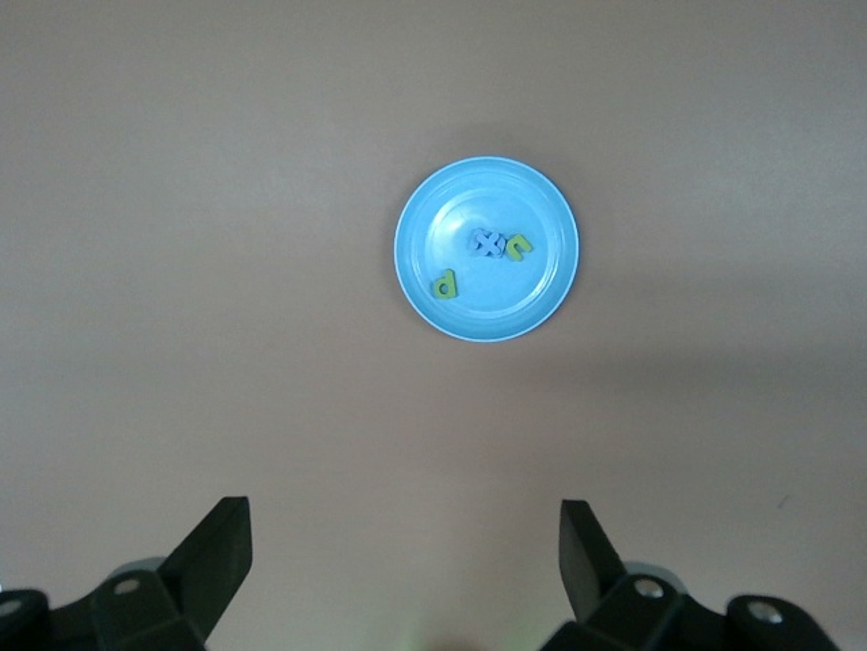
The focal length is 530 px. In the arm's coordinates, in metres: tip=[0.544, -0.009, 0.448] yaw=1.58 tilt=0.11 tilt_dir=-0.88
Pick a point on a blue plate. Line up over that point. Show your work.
Blue plate: at (469, 307)
Going straight down, the gripper lands at: (462, 325)
Error right in the image ≈ 0.007 m
Error up in the image ≈ 0.019 m
Image right, in the arm's axes = (cos(yaw), sin(yaw)) = (cos(1.58), sin(1.58)) = (-0.009, 1.000)
Image up, in the arm's axes = (-sin(yaw), cos(yaw)) = (-1.000, -0.009)
Move = error right * image right + error up * image up = 0.007 * (-0.009, 1.000) + 0.019 * (-1.000, -0.009) = (-0.019, 0.007) m
New position = tip + move = (0.544, -0.009) + (-0.019, 0.007) = (0.525, -0.002) m
Length of the move = sqrt((-0.019)^2 + 0.007^2) = 0.02025 m
Lined up already (within 0.02 m)? 0.02025 >= 0.02, so no
